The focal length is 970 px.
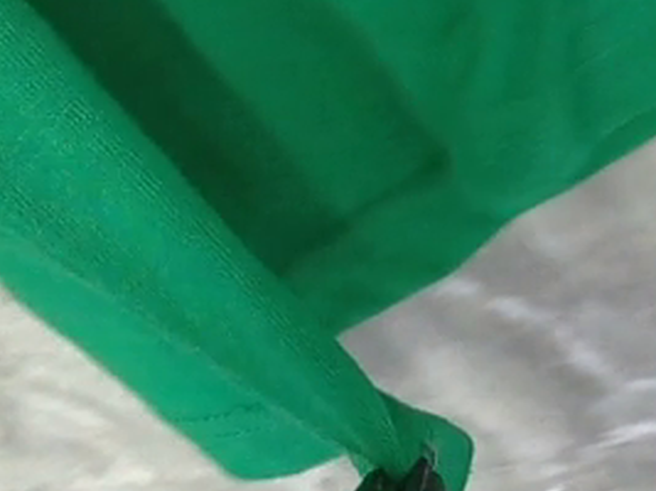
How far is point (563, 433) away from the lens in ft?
0.72

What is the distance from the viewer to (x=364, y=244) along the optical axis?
0.18 meters

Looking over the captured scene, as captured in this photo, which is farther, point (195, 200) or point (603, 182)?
point (603, 182)

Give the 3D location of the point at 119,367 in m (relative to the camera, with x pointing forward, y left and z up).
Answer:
(0.187, 0.039, -0.023)

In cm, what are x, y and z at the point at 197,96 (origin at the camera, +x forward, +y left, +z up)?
(16.0, 2.0, 2.3)

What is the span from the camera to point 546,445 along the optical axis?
0.22 metres

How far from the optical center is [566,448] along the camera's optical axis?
22.3cm

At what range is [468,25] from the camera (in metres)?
0.16

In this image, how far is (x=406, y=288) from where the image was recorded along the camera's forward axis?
188mm

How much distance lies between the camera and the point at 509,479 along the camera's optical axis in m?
0.23

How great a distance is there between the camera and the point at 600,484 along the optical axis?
231mm

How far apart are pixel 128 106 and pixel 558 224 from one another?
8.0cm

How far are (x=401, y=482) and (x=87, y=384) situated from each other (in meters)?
0.09

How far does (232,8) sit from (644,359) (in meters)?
0.12

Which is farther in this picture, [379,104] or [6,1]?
[379,104]

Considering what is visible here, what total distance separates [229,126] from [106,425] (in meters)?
0.08

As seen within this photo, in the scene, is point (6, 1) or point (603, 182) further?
point (603, 182)

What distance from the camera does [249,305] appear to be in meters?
0.15

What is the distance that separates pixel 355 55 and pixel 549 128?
3.4cm

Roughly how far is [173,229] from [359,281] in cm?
5.0

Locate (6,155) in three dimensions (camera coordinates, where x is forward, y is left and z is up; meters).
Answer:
(0.143, 0.045, 0.012)
